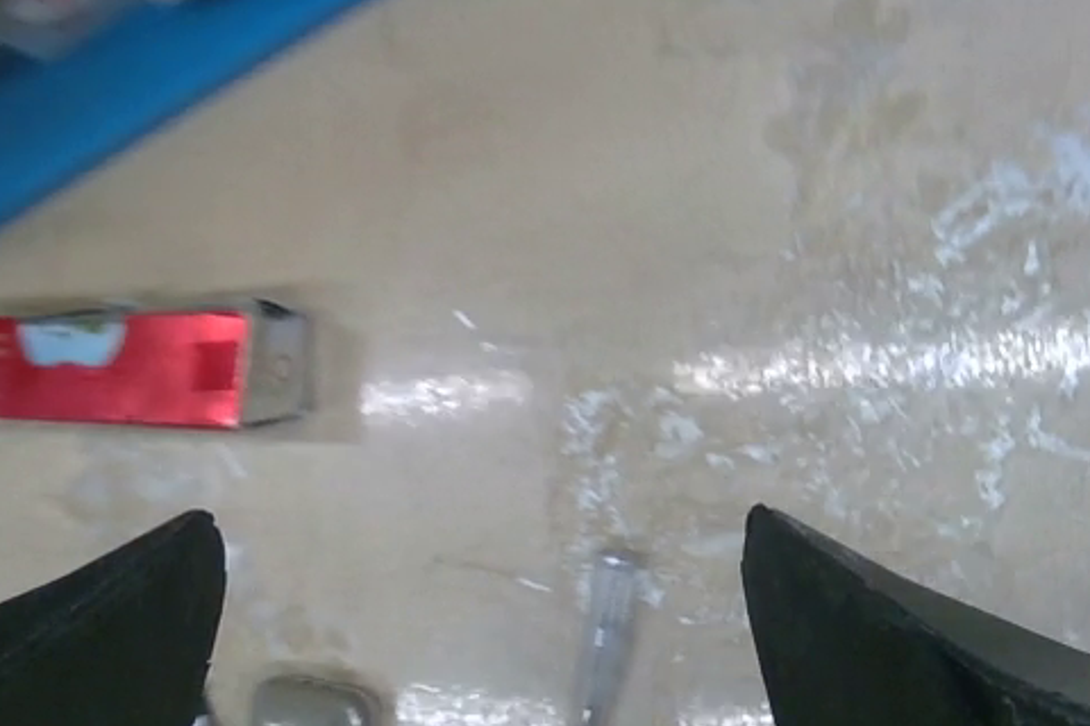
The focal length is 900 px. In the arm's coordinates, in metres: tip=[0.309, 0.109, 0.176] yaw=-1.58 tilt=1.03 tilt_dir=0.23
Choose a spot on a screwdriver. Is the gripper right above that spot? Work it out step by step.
Screwdriver: at (618, 566)
Spot straight below the gripper: (664, 523)
Gap right in the image: about -0.016 m
Gap up in the image: about -0.014 m
Image right, in the arm's axes = (cos(yaw), sin(yaw)) = (cos(-1.58), sin(-1.58)) = (-0.009, -1.000)
Image up, in the arm's axes = (-sin(yaw), cos(yaw)) = (1.000, -0.009)
Move = gap right * image right + gap up * image up = -0.016 * (-0.009, -1.000) + (-0.014) * (1.000, -0.009) = (-0.014, 0.016) m
Target = tip + move = (0.309, 0.109) + (-0.014, 0.016) = (0.295, 0.125) m
Length of the move = sqrt((-0.014)^2 + 0.016^2) = 0.021 m
Lined up (within 0.02 m)? 0.021 >= 0.02, so no
